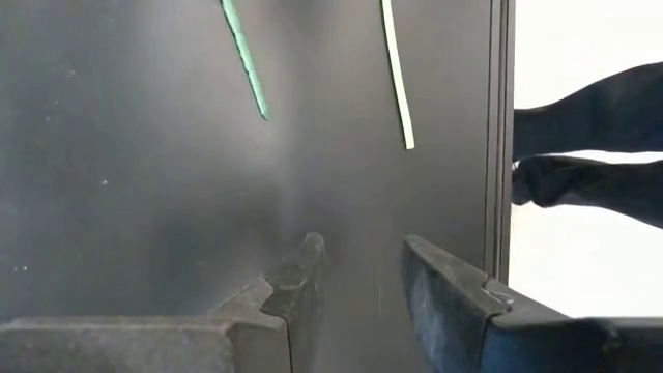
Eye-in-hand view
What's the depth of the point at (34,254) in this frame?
15.4 centimeters
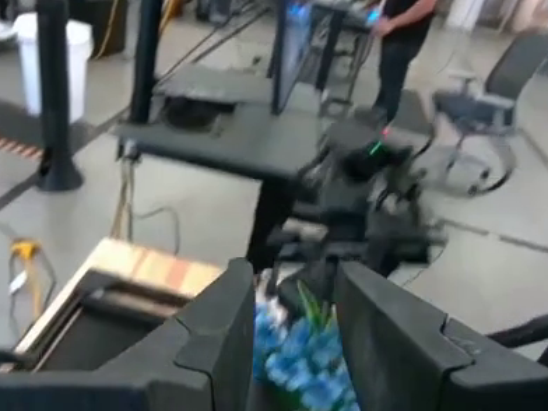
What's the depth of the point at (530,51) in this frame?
325.4 centimeters
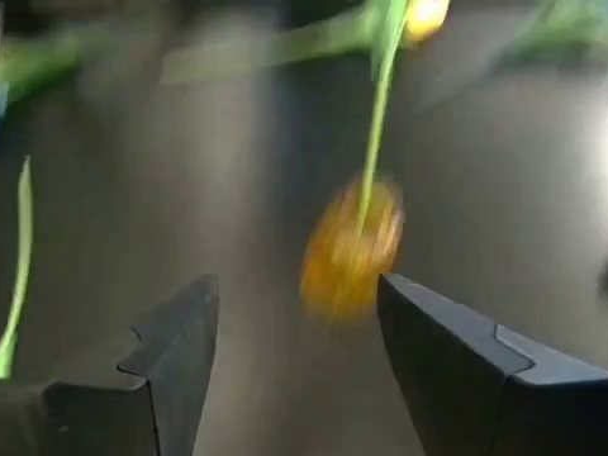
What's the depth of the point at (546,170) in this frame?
40.2 centimeters
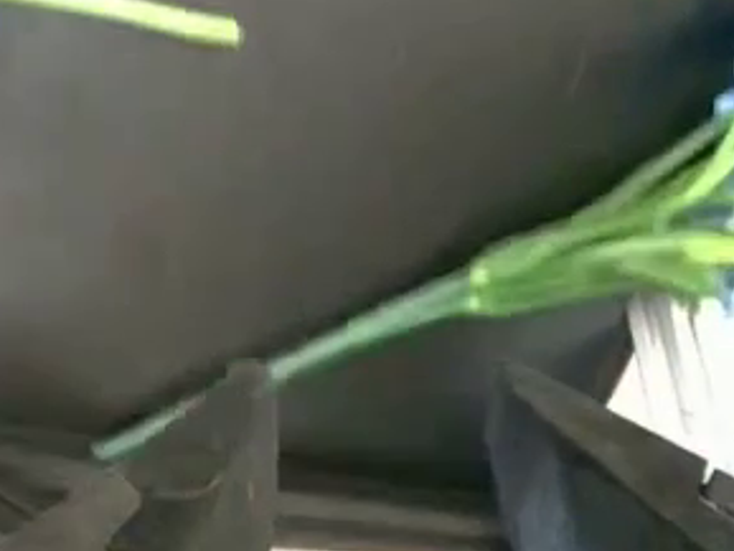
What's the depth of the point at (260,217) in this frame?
22.7 centimeters
